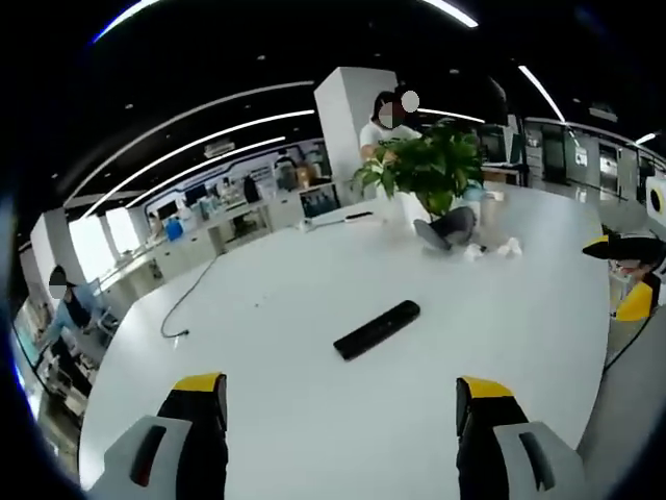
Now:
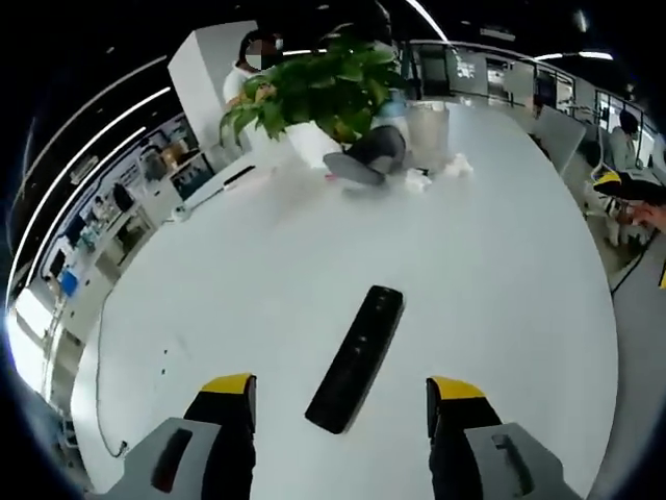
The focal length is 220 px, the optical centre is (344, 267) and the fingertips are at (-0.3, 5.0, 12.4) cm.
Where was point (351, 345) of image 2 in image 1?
[377, 323]
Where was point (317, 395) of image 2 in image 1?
[344, 337]
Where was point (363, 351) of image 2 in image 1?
[382, 327]
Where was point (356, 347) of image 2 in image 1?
[379, 325]
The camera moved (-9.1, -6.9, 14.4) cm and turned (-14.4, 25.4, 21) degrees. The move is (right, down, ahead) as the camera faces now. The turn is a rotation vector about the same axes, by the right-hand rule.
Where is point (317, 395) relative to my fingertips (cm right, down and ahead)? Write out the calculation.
In image 1: (344, 337)
Lens distortion: too large to triangulate
Depth by eye ≈ 17.3 cm
Right of the camera ≈ -2.4 cm
Down from the camera ≈ 11.4 cm
From the fingertips = (right, down, depth) - fingertips = (-2.4, 11.4, 17.3) - (-0.3, 5.0, 12.4) = (-2.1, 6.4, 4.9) cm
Between the fingers? no
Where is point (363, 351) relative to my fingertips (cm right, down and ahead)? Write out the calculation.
In image 1: (382, 327)
Lens distortion: small
Without the rotation = (382, 327) rotated by (14.4, -25.4, -21) degrees = (293, 272)
Shift in y = 272 - 351 = -79 px
Pixels from centre = 272 - 267 = 5 px
Depth = (focal length · move down - pixels from centre · move ahead) / shift = (220 · (-6.9) - 5 · 14.4) / (-79) = (-1518 - 72) / (-79) = -1590 / (-79) = 20.1 cm
Right of the camera ≈ 1.8 cm
Down from the camera ≈ 8.0 cm
From the fingertips = (right, down, depth) - fingertips = (1.8, 8.0, 20.1) - (-0.3, 5.0, 12.4) = (2.1, 3.0, 7.7) cm
Between the fingers? no
